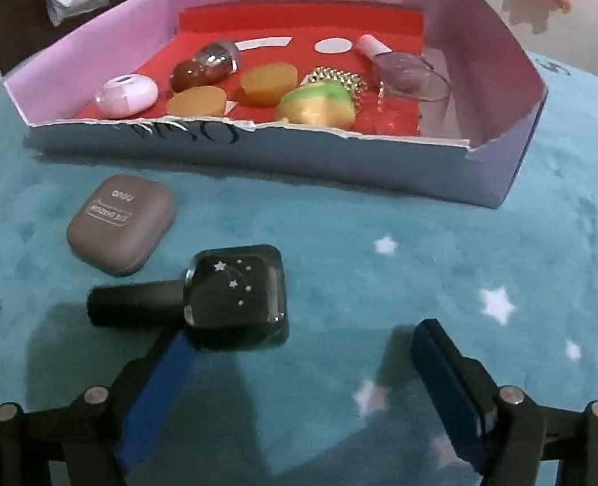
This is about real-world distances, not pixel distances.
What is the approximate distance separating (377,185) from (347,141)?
0.035m

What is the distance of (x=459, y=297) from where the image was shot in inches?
4.98

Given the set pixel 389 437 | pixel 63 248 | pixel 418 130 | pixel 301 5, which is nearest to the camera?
pixel 389 437

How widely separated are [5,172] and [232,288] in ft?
0.829

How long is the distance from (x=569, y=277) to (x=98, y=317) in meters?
0.205

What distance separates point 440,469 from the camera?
0.089 meters

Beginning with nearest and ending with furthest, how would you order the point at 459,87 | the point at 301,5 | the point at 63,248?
the point at 63,248, the point at 459,87, the point at 301,5

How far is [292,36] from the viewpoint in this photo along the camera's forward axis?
28.3cm

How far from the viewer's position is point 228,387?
11.3 cm

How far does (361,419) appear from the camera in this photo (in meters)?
0.103

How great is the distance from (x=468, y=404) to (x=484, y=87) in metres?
0.197

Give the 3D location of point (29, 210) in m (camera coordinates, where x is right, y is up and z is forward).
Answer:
(-0.176, 0.020, 0.176)

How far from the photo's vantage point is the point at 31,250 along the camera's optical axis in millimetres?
156

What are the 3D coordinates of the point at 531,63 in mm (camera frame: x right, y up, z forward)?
(99, 75, 108)

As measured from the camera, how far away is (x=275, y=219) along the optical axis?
0.512ft

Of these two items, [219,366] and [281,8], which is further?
[281,8]

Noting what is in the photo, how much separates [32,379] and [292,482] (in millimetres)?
119

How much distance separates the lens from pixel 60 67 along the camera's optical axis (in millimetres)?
203

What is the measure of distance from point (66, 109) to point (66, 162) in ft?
0.200

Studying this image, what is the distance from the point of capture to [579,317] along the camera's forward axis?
113mm

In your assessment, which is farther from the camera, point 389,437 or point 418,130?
point 418,130

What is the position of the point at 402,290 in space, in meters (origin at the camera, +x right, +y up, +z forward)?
(0.040, -0.019, 0.131)

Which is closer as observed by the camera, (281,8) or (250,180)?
(250,180)
